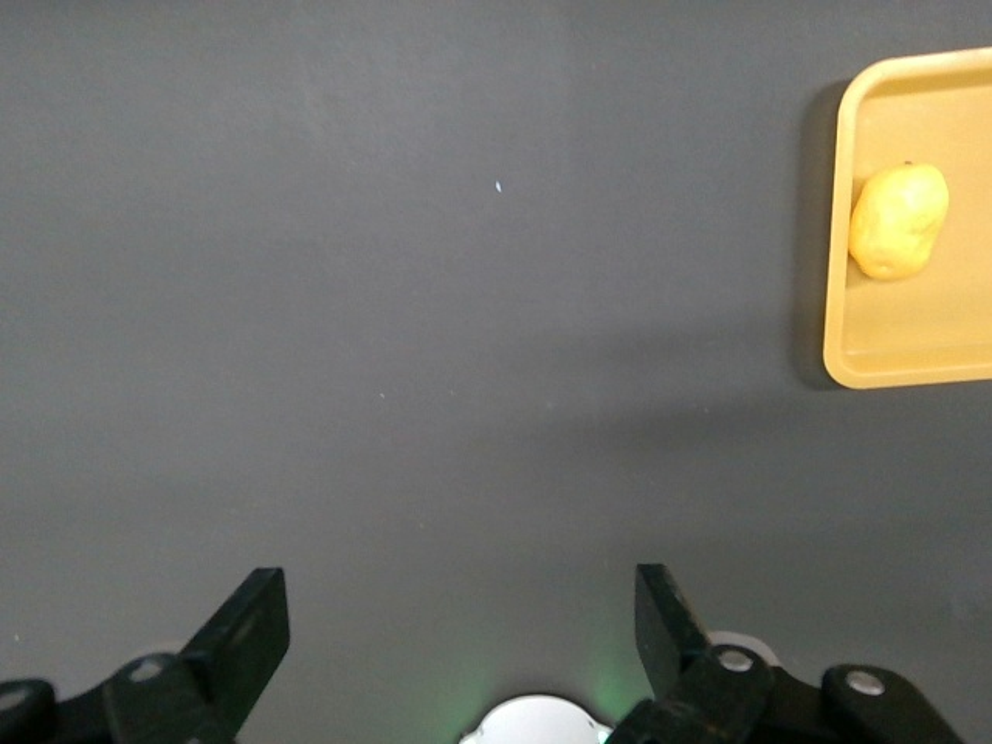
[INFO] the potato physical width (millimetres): 66
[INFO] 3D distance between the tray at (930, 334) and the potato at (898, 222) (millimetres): 131
